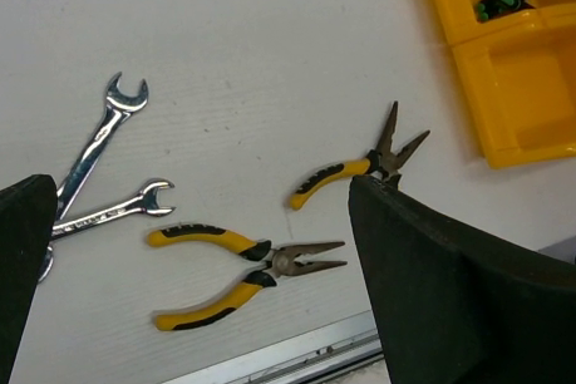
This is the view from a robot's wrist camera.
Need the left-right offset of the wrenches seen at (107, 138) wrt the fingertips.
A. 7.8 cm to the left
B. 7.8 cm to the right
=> A
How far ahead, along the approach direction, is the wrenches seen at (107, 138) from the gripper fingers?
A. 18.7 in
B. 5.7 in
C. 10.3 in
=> B
